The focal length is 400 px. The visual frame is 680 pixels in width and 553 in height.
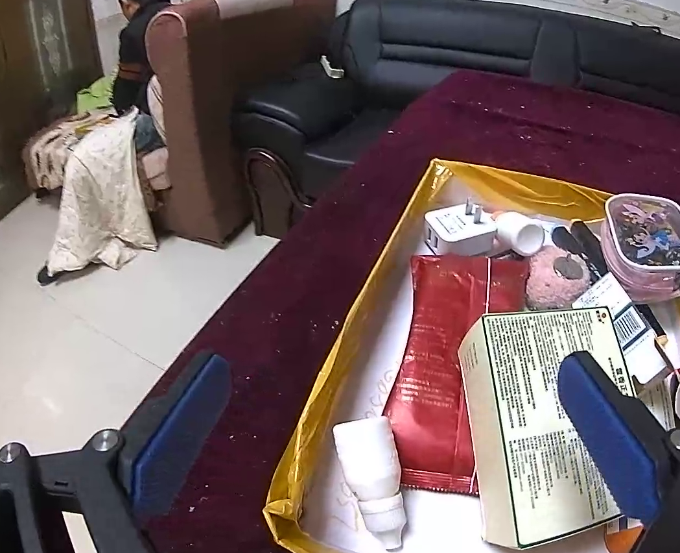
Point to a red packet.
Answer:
[448, 359]

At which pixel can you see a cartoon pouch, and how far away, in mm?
(648, 246), 215 mm

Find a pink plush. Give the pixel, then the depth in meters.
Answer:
[555,278], 0.244 meters

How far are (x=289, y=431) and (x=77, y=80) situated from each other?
10.719 ft

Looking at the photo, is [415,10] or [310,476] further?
[415,10]

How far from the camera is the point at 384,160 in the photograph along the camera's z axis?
42.6cm

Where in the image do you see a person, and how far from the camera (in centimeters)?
(136, 36), 123.1 centimeters

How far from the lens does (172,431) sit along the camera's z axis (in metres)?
0.080

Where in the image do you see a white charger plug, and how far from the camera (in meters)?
[454, 229], 0.288 meters

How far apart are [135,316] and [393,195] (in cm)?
127.5

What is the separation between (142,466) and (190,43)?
1268 millimetres

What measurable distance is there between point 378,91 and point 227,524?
5.215 feet

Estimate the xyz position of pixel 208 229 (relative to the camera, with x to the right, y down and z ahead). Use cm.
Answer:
(-52.7, -17.7, 152.1)

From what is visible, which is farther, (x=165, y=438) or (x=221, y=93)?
(x=221, y=93)

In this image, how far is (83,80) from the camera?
7.668ft

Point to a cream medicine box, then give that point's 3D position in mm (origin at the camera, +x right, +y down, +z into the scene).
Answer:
(533,424), at (73, 60, 134)

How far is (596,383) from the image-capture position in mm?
83

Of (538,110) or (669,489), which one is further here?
(538,110)

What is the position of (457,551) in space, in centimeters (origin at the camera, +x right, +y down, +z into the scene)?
(4.9, 13.1, 14.9)

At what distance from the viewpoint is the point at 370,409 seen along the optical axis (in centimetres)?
21.5

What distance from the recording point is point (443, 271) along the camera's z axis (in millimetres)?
252

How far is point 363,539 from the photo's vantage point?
6.07 inches

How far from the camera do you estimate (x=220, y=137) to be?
1.309 metres
